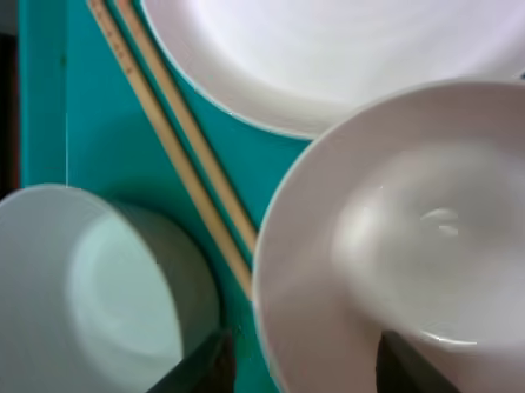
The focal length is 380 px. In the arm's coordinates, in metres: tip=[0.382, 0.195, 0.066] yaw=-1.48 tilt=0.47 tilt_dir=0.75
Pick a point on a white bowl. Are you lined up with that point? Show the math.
White bowl: pixel (449, 248)
Spot straight below the gripper: (343, 296)
Gap right in the picture ≈ 0.037 m
Gap up in the picture ≈ 0.018 m
Picture right, in the arm's axes = (cos(yaw), sin(yaw)) = (cos(-1.48), sin(-1.48)) = (0.091, -0.996)
Picture up, in the arm's axes = (-sin(yaw), cos(yaw)) = (0.996, 0.091)
Move = gap right × picture right + gap up × picture up = 0.037 × (0.091, -0.996) + 0.018 × (0.996, 0.091) = (0.021, -0.035) m
New position = tip + move = (0.382, 0.195) + (0.021, -0.035) = (0.403, 0.160) m
Length of the move = √(0.021² + (-0.035)²) = 0.041 m
Lined up (within 0.02 m)? 0.041 ≥ 0.02, so no
